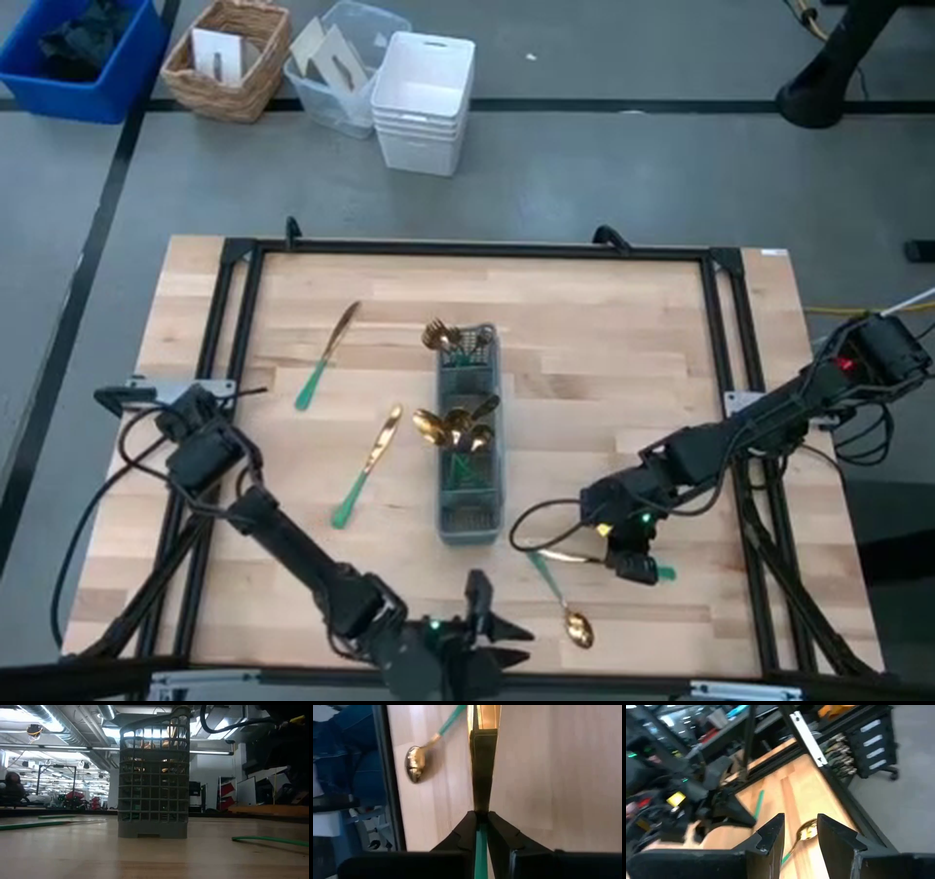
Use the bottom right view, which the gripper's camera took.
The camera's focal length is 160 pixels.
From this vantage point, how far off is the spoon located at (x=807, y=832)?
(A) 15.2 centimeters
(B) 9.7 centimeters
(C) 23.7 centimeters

C

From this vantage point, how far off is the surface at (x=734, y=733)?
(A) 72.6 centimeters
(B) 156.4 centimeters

A

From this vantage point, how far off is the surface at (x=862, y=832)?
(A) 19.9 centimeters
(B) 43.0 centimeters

A

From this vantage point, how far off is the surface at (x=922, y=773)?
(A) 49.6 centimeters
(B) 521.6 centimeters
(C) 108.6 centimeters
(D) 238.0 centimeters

C

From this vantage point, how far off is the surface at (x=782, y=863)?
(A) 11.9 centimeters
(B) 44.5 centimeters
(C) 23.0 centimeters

C

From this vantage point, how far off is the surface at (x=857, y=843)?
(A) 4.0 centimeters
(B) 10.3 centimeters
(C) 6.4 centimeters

C

